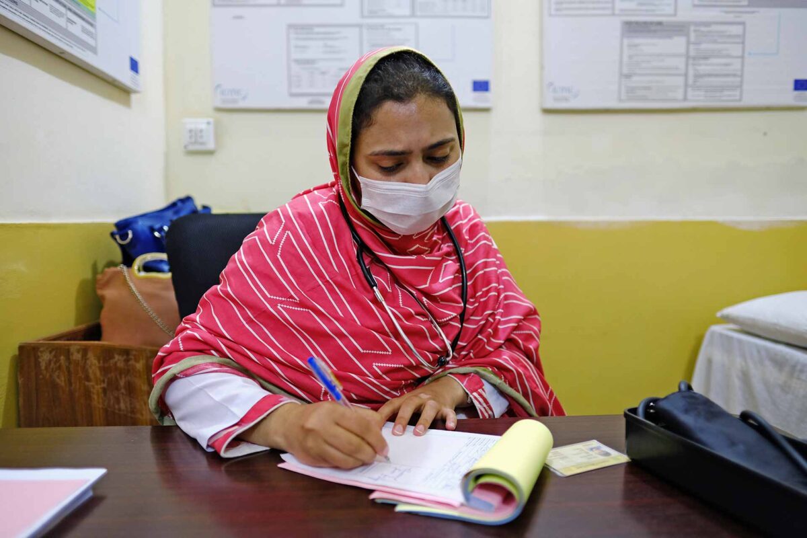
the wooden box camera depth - 1.28 metres
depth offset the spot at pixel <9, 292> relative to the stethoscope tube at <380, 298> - 0.22 metres
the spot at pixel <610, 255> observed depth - 1.84 metres
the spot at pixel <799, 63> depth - 1.83 metres
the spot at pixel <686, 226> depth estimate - 1.84 metres
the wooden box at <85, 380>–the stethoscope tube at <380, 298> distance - 0.70 metres
